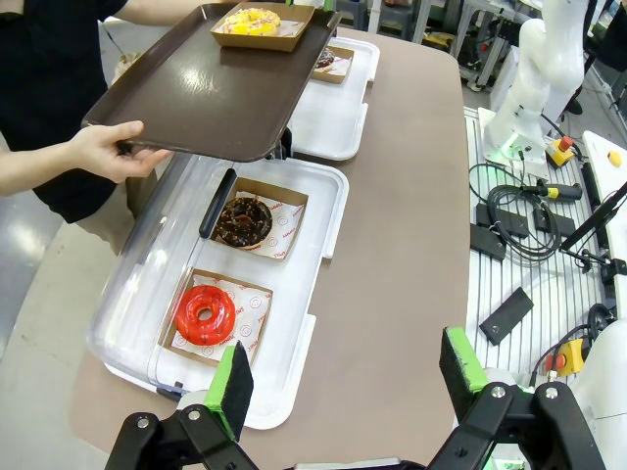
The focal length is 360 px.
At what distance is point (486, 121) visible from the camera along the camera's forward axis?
38.76 inches

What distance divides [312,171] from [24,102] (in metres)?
0.532

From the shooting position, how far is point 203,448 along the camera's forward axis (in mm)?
79

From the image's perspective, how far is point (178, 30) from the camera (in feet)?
1.728

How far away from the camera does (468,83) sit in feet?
7.685

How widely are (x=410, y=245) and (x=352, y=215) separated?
11.7 centimetres

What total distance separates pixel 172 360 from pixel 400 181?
515mm

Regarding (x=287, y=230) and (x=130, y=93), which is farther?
(x=287, y=230)

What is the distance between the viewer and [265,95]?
443 millimetres

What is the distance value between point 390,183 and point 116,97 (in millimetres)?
507

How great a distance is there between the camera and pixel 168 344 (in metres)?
0.485

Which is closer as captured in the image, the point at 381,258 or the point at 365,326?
the point at 365,326

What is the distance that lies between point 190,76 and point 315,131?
301 millimetres

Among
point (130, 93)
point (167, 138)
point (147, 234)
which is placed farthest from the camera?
point (147, 234)

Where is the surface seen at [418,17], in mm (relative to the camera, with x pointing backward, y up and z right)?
(-1901, 1432, 684)

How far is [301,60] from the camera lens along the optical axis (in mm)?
484

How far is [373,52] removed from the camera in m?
0.849

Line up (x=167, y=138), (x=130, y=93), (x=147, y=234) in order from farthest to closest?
(x=147, y=234), (x=130, y=93), (x=167, y=138)

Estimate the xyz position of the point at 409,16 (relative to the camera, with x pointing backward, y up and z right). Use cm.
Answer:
(-212.2, 159.9, 69.7)

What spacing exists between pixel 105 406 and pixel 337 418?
35.7 centimetres

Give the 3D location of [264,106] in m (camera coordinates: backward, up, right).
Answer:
(-0.432, 0.172, -0.062)

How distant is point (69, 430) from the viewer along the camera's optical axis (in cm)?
108.3

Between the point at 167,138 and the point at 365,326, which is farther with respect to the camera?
the point at 365,326
